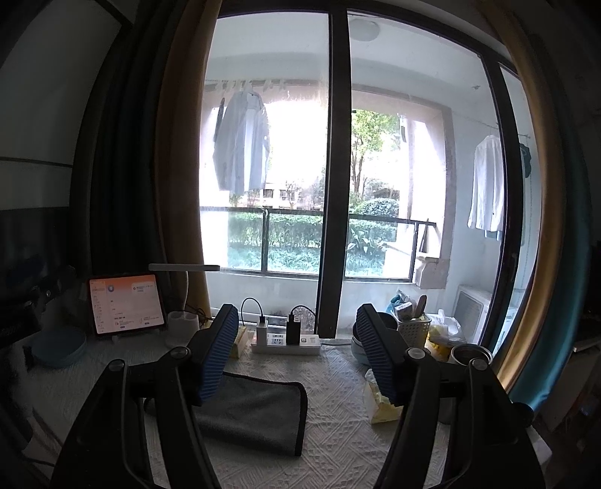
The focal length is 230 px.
<question>Give me the range from the camera to point (172, 121). Use inches. Spell it out.</question>
<answer>Twenty-two inches</answer>
<question>Give me the range from the camera to point (219, 210). Use inches. Spell it out.</question>
<answer>Thirty-one inches</answer>
<question>Give me the range from the camera to point (256, 335). Use inches. Spell it out.</question>
<answer>Twenty-three inches</answer>
<question>Give me the range from the camera to point (231, 254). Use inches. Spell it out.</question>
<answer>Thirty-two inches</answer>
<question>Give me the range from the camera to point (434, 154). Use inches. Spell it out.</question>
<answer>Forty-six inches</answer>
<question>Give me the range from the camera to point (140, 353). Use inches. Spell it out.</question>
<answer>Eighteen inches</answer>
<question>How far from the camera would you say point (253, 384) is (inches)? Spell it out.</question>
<answer>Seventeen inches</answer>
<question>How far is point (172, 121) to point (256, 335) (inches)? Spell it out.</question>
<answer>Twenty-six inches</answer>
